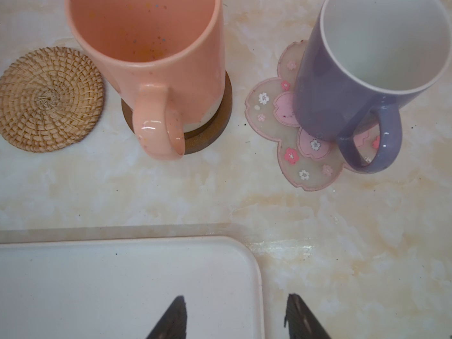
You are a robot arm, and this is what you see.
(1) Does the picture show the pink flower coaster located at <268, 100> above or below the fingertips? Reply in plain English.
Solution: In the picture, the pink flower coaster located at <268, 100> is above the fingertips.
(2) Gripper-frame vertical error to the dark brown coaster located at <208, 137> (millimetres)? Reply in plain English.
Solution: 35 millimetres up.
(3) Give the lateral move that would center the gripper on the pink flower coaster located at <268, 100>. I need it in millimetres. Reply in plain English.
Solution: It comes to 34 millimetres to the right.
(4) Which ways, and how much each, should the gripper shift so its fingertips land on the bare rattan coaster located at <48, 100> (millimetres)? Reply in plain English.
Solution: Looks like 190 millimetres to the left, 64 millimetres up and 168 millimetres forward.
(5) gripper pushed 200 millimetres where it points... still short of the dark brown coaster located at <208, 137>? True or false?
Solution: False.
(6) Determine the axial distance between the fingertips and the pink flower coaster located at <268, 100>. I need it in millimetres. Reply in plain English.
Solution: Looks like 178 millimetres.
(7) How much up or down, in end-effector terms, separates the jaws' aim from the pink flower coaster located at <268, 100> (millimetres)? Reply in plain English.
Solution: Offset is 63 millimetres up.
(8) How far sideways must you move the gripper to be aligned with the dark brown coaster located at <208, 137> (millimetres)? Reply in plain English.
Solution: About 26 millimetres to the left.
